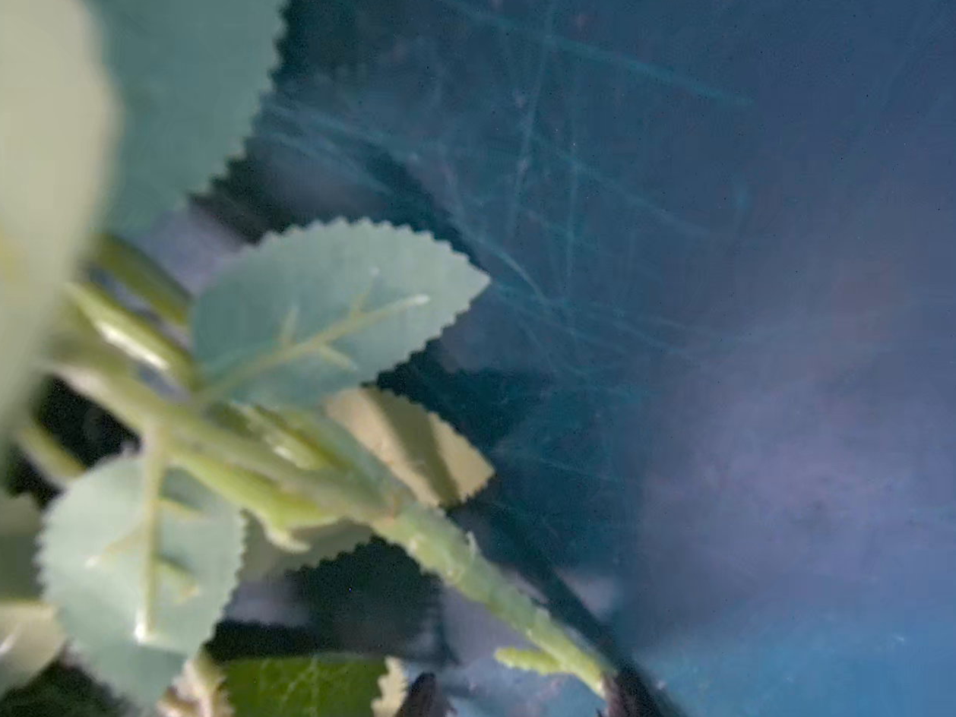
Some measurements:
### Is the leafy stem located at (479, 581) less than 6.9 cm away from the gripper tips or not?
Yes.

